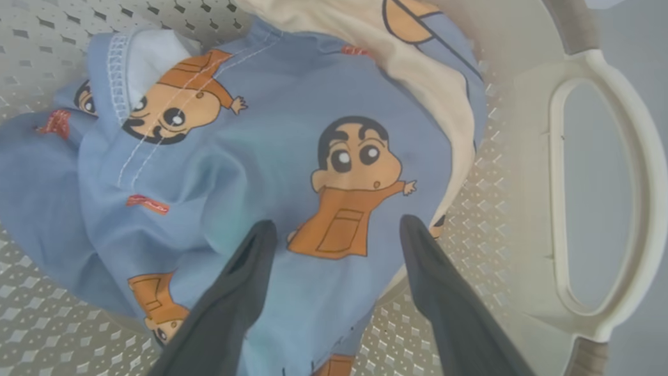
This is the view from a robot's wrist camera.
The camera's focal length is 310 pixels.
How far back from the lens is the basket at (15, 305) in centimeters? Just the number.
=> 15.9
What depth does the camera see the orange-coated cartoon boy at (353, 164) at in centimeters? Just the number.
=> 10.0
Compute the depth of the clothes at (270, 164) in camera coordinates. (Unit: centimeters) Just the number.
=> 9.9
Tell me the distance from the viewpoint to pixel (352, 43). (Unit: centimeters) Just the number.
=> 12.3
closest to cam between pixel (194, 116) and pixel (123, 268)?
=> pixel (194, 116)
